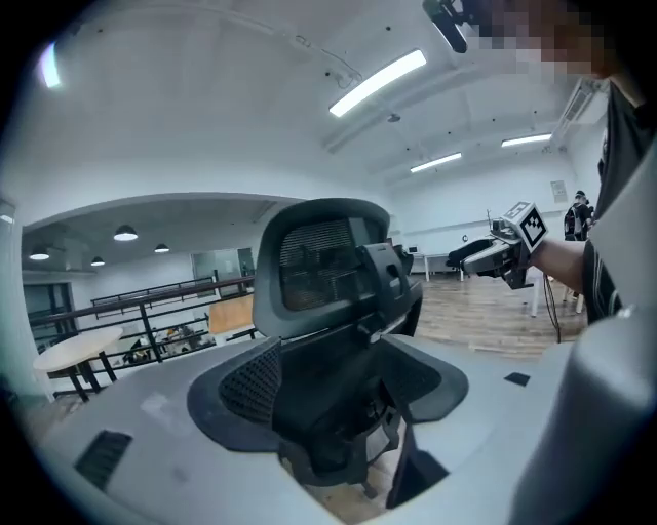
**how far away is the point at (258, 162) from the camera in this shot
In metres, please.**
around 2.164 m

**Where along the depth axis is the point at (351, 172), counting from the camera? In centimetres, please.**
around 378.7 cm

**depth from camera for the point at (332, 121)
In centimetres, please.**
around 235.2 cm

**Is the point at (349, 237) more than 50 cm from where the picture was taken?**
no

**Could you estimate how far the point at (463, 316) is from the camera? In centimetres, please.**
around 179.6 cm

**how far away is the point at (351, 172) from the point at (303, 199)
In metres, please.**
around 1.993 m

